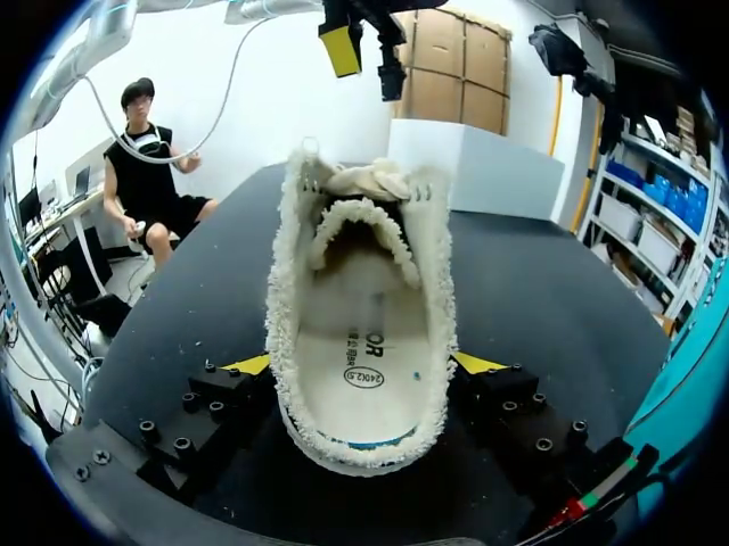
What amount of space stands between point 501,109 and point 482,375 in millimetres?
1792

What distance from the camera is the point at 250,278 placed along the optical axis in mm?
186

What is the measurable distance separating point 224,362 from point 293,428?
0.256 ft

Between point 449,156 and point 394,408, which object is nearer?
point 394,408

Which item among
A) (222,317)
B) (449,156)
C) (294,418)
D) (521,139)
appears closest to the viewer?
(294,418)

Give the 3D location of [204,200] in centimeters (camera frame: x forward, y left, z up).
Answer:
(106.0, 88.2, 37.9)

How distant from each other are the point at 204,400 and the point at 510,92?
6.385 ft

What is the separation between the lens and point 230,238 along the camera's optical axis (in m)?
0.242

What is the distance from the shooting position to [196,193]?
4.494ft

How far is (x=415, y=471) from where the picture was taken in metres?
0.079

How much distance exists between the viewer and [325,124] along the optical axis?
1.261 meters

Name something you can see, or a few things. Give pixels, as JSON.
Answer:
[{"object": "pale insole", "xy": [359, 341]}]

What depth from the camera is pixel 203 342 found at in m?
0.126

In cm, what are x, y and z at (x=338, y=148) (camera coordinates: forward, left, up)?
(136.3, 17.1, 75.9)

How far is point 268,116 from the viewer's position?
1174mm

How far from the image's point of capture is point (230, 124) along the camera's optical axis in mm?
1149

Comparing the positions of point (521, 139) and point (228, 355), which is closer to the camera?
point (228, 355)

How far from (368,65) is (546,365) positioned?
5.220 feet
